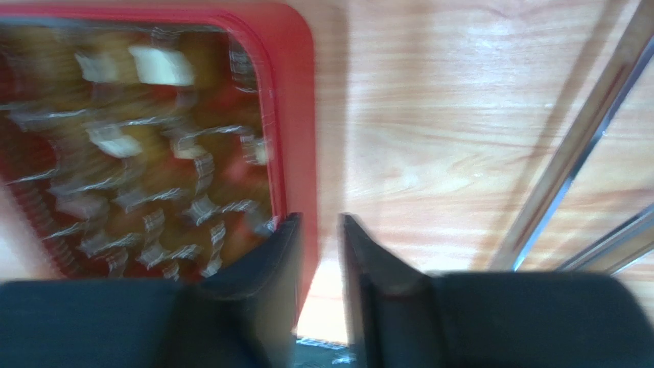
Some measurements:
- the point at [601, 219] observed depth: 17 centimetres
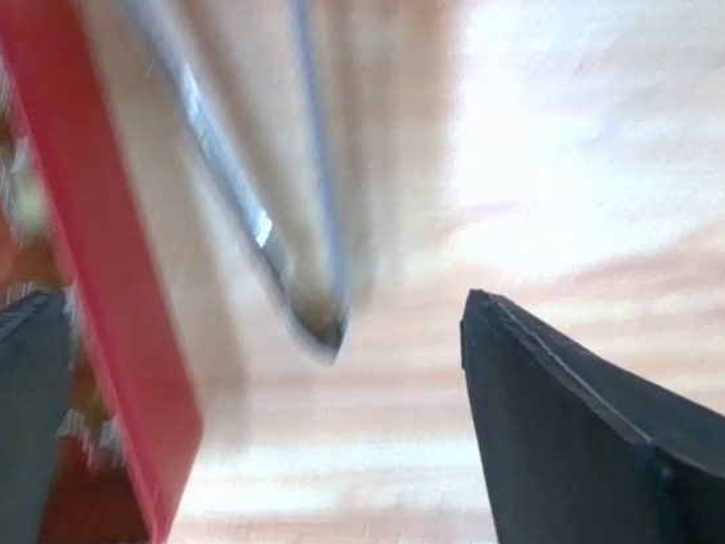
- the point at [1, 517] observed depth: 11 centimetres
